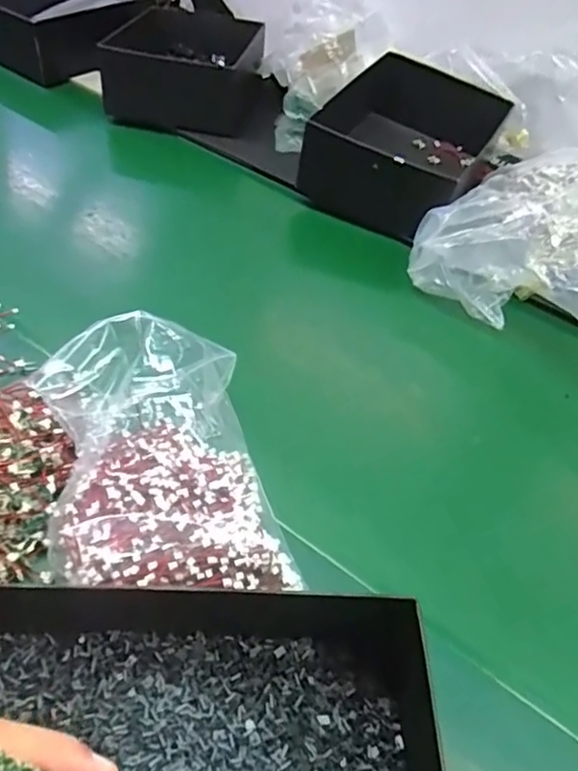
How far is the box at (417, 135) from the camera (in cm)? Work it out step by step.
Edge pixels: (312, 116), (469, 185)
True span: about 22.1 cm
Apparent span = sqrt((469 - 312)^2 + (185 - 116)^2) = 171 px
Focal length: about 610 px
Depth = focal length * true span / apparent span = 610 * 22.1 / 171 = 78.8 cm
